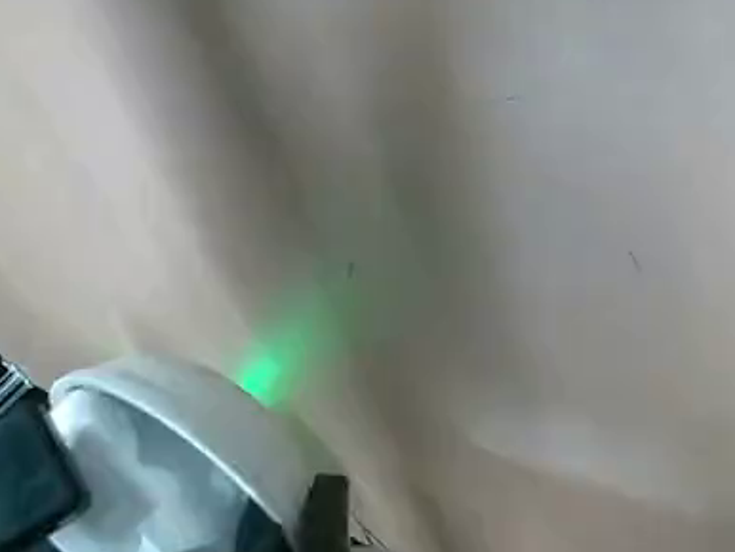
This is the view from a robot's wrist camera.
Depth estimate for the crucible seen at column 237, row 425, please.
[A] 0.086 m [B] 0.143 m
[B]
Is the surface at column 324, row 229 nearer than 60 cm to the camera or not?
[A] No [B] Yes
[B]
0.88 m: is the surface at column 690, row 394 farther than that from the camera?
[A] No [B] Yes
[A]
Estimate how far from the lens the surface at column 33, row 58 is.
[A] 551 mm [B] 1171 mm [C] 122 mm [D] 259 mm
[A]
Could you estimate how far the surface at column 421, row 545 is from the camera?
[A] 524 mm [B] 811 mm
[B]
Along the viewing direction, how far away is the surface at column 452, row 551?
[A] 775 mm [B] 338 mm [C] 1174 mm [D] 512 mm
[A]
